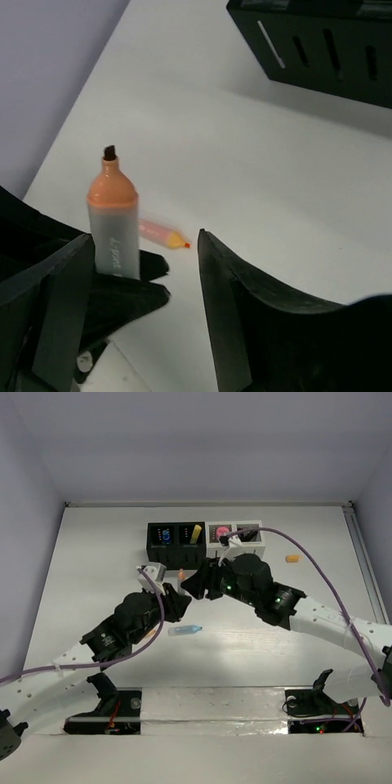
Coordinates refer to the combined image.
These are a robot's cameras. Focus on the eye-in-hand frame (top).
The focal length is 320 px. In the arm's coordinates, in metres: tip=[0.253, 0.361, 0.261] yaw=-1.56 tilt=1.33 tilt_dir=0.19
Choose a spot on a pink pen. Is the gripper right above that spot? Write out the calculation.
Pink pen: pixel (163, 233)
Spot straight below the gripper: (288, 289)
Gap right in the image ≈ -0.139 m
Gap up in the image ≈ 0.081 m
Image right, in the arm's axes = (cos(yaw), sin(yaw)) = (cos(-1.56), sin(-1.56)) = (0.011, -1.000)
Image up, in the arm's axes = (-sin(yaw), cos(yaw)) = (1.000, 0.011)
Move = gap right · image right + gap up · image up = -0.139 · (0.011, -1.000) + 0.081 · (1.000, 0.011) = (0.079, 0.140) m
Goal = tip + move = (0.253, 0.361) + (0.079, 0.140) = (0.332, 0.501) m
Length of the move = √(0.079² + 0.140²) = 0.161 m
Lined up (within 0.02 m)? 0.161 ≥ 0.02, so no
